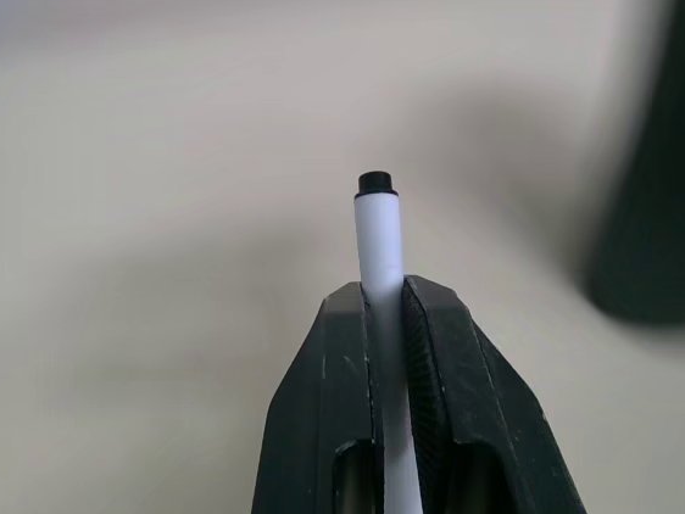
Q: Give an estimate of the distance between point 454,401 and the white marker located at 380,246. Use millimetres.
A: Approximately 38 millimetres
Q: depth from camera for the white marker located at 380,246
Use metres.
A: Approximately 0.093 metres
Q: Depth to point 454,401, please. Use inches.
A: Approximately 2.4 inches
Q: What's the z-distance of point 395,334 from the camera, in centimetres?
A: Approximately 9.0 centimetres
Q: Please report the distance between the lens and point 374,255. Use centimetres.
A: Approximately 9.3 centimetres
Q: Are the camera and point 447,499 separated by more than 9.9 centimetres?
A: Nope
